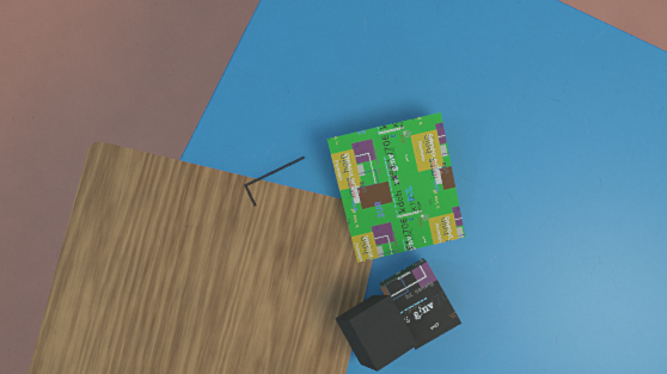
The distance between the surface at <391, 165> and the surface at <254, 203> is 16 cm.
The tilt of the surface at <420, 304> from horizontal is 0 deg.
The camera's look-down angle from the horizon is 87 deg.
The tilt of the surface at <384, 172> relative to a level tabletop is 19 deg.
